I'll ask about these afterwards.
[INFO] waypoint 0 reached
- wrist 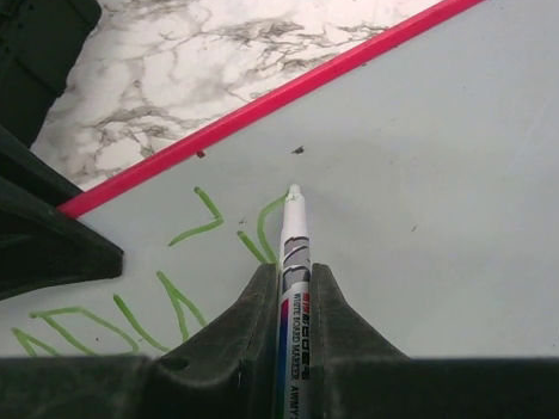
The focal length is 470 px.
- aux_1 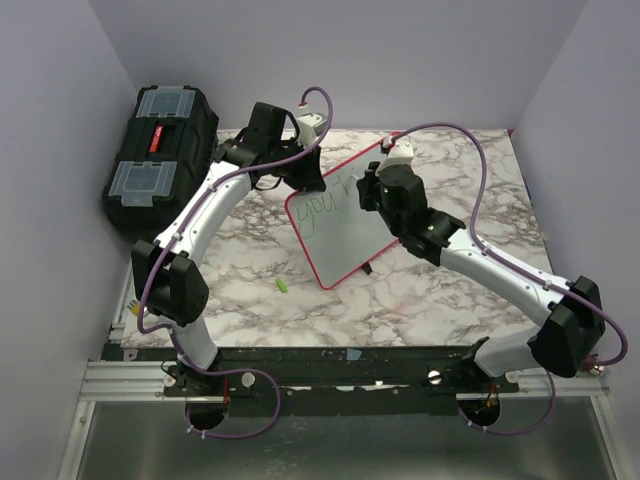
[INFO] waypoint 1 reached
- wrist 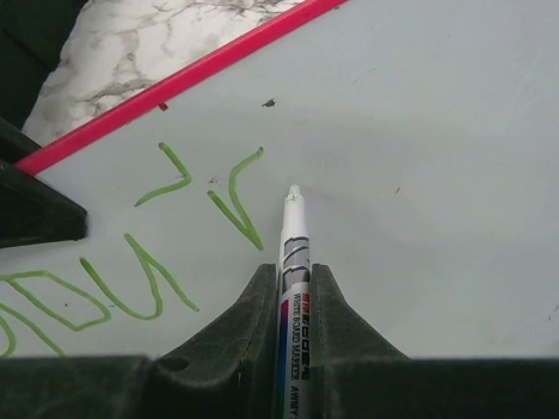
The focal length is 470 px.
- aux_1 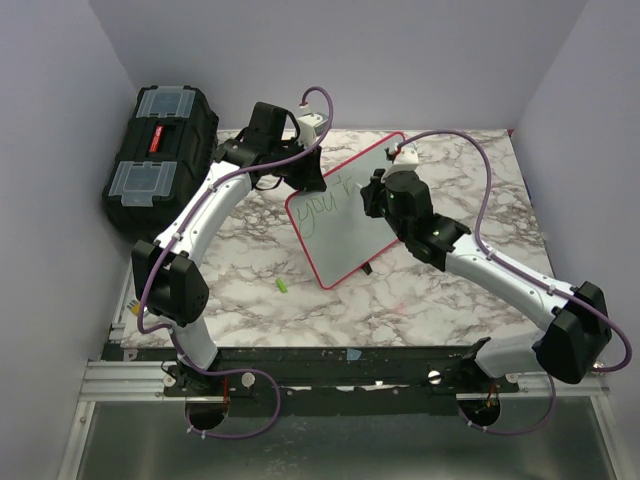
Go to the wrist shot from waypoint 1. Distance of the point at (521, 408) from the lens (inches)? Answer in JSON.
{"value_in": 1.3}
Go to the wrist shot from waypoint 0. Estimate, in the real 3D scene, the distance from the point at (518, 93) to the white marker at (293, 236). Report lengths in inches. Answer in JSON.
{"value_in": 4.4}
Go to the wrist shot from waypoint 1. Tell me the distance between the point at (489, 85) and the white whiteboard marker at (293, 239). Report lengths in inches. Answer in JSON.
{"value_in": 4.0}
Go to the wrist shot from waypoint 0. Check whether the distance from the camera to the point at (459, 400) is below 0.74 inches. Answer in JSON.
{"value": false}
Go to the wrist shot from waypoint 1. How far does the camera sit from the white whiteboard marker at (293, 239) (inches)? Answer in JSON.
{"value_in": 6.2}
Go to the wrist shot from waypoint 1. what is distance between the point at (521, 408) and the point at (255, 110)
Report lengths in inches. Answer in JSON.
{"value_in": 5.9}
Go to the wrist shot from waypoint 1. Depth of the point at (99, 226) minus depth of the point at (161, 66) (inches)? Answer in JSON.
{"value_in": -13.6}
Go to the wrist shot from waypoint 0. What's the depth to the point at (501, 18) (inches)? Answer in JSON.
{"value_in": 6.6}
